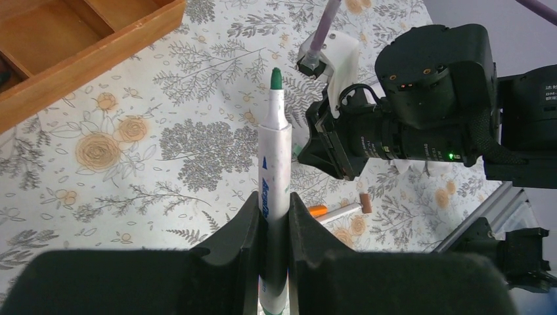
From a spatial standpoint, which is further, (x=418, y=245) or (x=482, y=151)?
(x=418, y=245)

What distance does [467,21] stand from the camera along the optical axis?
0.64 m

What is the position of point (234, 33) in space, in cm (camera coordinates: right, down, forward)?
(-6.4, -17.7, 39.5)

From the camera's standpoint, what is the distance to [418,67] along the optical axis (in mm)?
188

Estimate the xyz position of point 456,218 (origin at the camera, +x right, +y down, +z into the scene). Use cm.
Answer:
(34.4, 11.4, 54.6)

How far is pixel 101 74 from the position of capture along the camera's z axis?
12.02 inches

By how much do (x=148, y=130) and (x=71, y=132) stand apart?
0.07 metres

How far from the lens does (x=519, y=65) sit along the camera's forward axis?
0.60 m

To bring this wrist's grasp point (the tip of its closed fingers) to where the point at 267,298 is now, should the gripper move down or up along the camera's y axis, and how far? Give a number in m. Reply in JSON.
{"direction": "down", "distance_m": 0.038}

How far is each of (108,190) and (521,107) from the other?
36.9cm

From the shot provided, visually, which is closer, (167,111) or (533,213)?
(167,111)

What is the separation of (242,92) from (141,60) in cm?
12.7

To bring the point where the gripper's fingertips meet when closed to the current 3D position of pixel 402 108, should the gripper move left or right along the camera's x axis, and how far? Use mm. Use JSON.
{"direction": "right", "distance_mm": 96}

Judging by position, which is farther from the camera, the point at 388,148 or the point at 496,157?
the point at 388,148

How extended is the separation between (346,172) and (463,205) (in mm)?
391

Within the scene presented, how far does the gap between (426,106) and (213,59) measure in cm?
27.4

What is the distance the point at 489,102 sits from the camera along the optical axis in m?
0.19

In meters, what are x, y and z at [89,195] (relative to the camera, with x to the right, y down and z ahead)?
(-0.189, 0.036, 0.278)

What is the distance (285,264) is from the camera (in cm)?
11.4

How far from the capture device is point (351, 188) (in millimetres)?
437

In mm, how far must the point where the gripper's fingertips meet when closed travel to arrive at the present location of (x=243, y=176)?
214

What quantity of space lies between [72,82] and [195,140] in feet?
0.43

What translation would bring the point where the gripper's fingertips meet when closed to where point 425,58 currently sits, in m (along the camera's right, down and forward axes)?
(0.101, -0.088, 0.039)

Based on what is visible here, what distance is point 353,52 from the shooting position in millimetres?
267

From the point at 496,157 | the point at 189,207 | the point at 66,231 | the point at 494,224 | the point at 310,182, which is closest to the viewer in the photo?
the point at 496,157

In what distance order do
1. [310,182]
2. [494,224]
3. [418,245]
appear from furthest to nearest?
[494,224] > [418,245] > [310,182]

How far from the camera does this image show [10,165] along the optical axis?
0.26m
